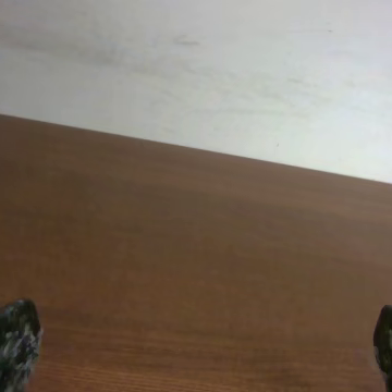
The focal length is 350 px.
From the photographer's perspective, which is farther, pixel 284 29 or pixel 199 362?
pixel 284 29

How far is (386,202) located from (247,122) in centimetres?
26.4

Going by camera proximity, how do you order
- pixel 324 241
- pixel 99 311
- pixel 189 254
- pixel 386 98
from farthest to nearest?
pixel 386 98 → pixel 324 241 → pixel 189 254 → pixel 99 311

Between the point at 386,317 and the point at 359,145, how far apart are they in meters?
0.576

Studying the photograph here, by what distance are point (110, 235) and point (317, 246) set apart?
0.804 ft

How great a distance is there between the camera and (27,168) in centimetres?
47.2

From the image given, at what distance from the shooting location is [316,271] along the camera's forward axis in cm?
38.6

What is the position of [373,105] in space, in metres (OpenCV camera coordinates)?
(0.294, -0.150, 0.567)

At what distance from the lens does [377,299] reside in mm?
363

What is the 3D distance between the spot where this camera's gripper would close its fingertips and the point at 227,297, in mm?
247

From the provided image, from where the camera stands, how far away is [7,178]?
1.457ft

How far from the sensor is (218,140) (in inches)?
24.18

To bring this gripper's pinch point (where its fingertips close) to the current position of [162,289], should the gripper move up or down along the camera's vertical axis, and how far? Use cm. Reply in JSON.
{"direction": "down", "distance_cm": 5.2}

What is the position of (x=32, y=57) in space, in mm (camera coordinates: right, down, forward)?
(-257, -218, 566)

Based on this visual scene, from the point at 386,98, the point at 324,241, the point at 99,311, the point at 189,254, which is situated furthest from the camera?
the point at 386,98

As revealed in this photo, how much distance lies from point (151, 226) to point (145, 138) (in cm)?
25.2

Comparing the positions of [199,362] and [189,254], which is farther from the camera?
[189,254]

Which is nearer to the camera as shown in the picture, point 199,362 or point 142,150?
point 199,362

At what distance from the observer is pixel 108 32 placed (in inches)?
21.26

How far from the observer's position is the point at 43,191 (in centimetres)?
43.4

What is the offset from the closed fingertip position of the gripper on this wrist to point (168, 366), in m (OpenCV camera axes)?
(-0.024, 0.093, 0.169)

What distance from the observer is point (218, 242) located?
1.321 ft

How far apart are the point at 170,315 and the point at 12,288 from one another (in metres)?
0.135

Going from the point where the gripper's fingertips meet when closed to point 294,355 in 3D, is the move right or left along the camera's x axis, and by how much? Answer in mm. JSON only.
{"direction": "right", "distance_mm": 78}

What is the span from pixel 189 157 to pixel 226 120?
8.8 cm

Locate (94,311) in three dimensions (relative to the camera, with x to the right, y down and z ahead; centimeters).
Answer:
(-8.4, 9.6, 29.7)

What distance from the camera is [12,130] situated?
1.849 ft
